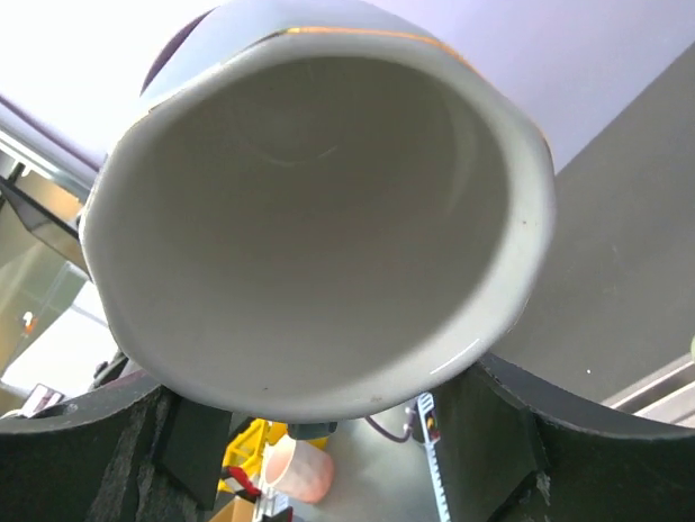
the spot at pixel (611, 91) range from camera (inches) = 28.0
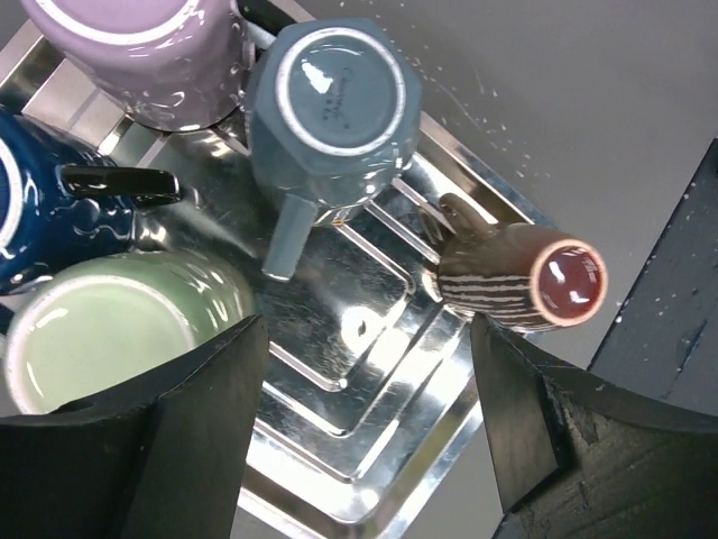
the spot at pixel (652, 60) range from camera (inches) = 12.0
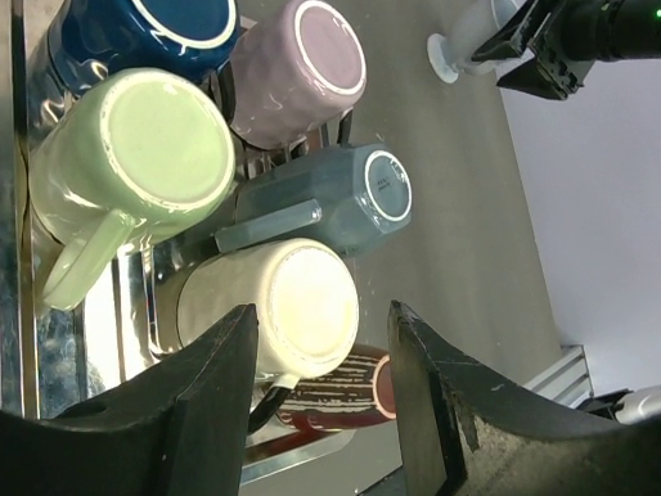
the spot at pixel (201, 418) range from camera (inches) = 3.3
